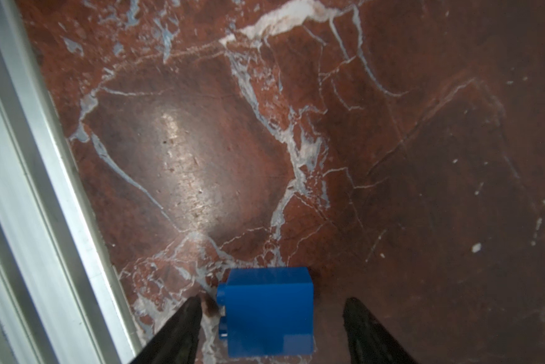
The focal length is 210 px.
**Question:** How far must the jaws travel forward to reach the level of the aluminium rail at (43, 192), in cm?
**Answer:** 2.7

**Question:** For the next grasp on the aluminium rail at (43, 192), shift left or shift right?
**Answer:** left

